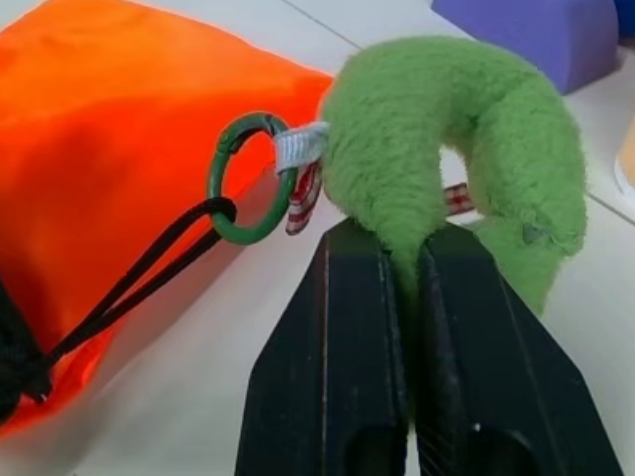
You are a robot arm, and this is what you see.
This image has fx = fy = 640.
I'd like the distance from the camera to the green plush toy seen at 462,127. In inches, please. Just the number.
4.3

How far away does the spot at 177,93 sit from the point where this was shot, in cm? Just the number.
24.0

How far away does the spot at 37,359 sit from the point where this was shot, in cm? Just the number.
16.3

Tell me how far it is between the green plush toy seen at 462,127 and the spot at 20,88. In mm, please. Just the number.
191

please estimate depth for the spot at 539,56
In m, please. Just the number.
0.334

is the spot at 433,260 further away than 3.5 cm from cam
Yes

